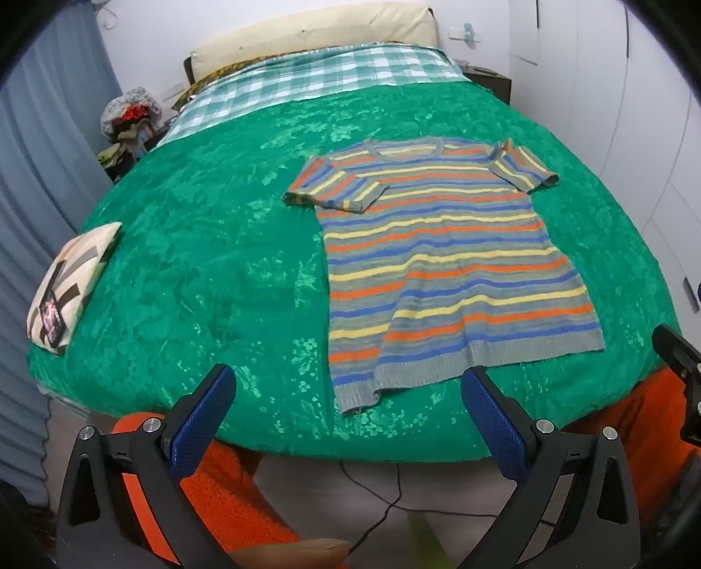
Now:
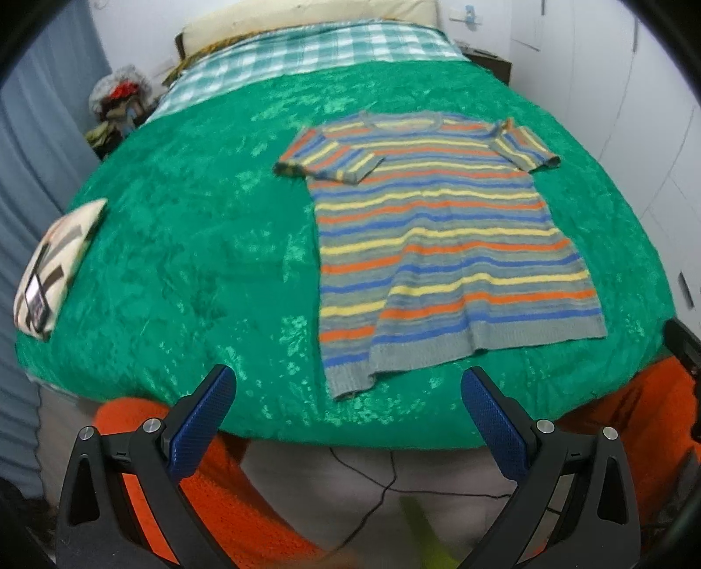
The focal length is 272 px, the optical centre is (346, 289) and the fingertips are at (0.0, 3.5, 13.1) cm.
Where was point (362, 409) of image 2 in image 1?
[368, 423]
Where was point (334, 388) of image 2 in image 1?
[342, 404]
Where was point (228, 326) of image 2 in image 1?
[243, 348]
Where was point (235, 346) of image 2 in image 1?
[250, 366]
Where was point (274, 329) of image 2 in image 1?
[286, 351]
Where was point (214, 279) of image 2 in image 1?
[229, 304]
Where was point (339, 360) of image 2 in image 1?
[347, 379]
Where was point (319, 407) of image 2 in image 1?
[328, 422]
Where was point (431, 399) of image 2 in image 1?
[433, 414]
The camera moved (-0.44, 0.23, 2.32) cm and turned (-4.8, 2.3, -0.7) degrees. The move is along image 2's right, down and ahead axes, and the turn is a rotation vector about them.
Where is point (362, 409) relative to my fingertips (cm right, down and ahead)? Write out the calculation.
Same point in image 1: (368, 423)
Lens distortion: too large to triangulate
Estimated depth ≈ 23.4 cm
Right of the camera ≈ 1.5 cm
Down from the camera ≈ 11.1 cm
Offset = (right, down, depth) - fingertips = (1.5, 11.1, 23.4) - (0.0, 3.5, 13.1) = (1.5, 7.6, 10.3) cm
Between the fingers? no
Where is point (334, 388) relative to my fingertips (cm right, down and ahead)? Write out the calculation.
Same point in image 1: (342, 404)
Lens distortion: too large to triangulate
Estimated depth ≈ 24.4 cm
Right of the camera ≈ -1.0 cm
Down from the camera ≈ 9.3 cm
Offset = (right, down, depth) - fingertips = (-1.0, 9.3, 24.4) - (0.0, 3.5, 13.1) = (-1.0, 5.8, 11.3) cm
Between the fingers? no
